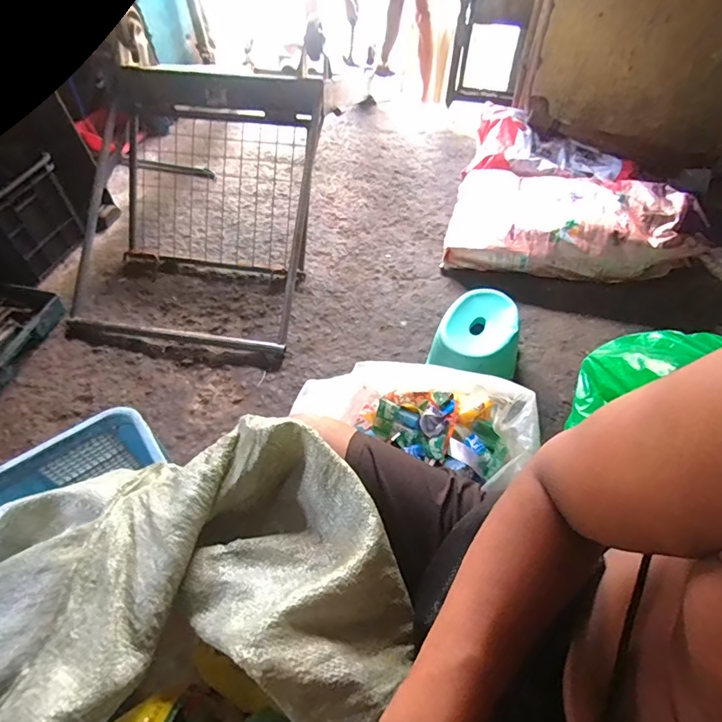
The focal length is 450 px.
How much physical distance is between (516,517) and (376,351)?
1026 mm

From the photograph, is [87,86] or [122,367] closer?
[122,367]

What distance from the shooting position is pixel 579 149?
1.64 metres

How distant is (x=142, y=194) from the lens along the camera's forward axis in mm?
1565

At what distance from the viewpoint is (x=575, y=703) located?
0.36 m

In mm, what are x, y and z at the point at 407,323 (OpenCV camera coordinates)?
(144, -116, 1404)

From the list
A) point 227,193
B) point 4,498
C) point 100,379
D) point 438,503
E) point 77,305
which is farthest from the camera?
point 227,193

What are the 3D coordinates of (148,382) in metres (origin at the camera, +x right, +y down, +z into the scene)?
(-0.618, 0.061, 1.321)

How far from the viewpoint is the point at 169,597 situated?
44.1cm

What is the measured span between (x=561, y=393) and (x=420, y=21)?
2026 mm

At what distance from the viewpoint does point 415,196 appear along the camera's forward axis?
5.852ft

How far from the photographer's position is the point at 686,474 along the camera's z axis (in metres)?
0.19

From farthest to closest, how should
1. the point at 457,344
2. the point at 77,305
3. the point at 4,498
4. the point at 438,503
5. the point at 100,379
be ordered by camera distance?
the point at 77,305 → the point at 100,379 → the point at 457,344 → the point at 4,498 → the point at 438,503

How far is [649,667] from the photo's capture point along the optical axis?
12.87 inches

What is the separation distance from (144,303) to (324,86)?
898 mm

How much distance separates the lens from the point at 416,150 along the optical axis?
6.477ft

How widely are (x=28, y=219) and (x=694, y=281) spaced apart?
205.5 cm

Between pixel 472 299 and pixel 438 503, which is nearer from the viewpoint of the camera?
pixel 438 503

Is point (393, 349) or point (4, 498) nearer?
point (4, 498)

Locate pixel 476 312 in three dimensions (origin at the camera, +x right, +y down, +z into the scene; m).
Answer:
(0.310, -0.129, 1.219)

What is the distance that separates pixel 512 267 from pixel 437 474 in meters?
1.07

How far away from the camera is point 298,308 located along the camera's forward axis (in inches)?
57.52

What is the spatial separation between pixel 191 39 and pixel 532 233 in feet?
5.98
